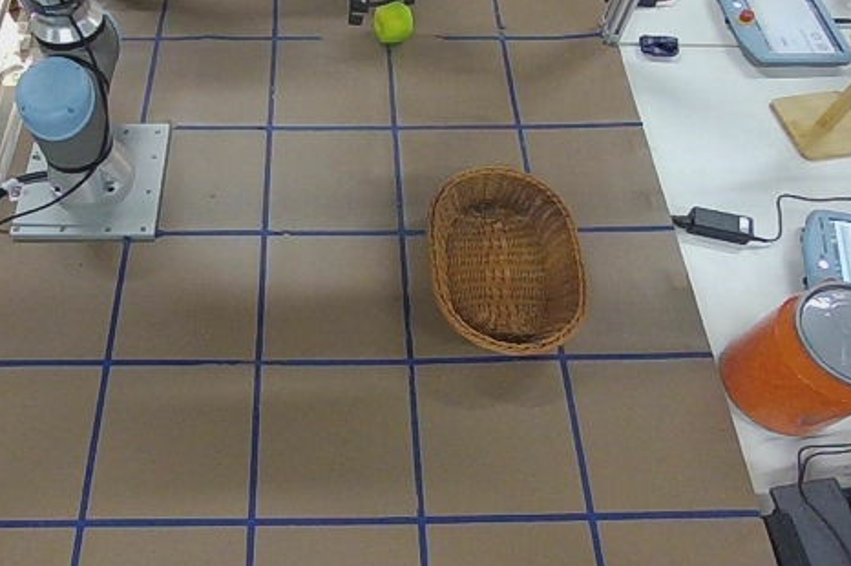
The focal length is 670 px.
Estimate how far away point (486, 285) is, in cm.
111.0
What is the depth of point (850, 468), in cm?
104.9
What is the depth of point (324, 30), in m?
1.442
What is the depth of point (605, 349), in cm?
106.7
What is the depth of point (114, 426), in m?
1.016
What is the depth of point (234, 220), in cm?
119.5
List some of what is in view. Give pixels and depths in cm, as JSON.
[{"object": "wooden stand", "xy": [829, 123], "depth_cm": 136.2}, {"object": "black power adapter", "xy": [698, 220], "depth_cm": 126.1}, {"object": "black equipment box", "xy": [846, 554], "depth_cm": 90.2}, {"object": "orange bucket with lid", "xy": [820, 356], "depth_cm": 91.9}]
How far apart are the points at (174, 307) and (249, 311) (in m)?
0.125
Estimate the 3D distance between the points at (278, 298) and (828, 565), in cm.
86.1
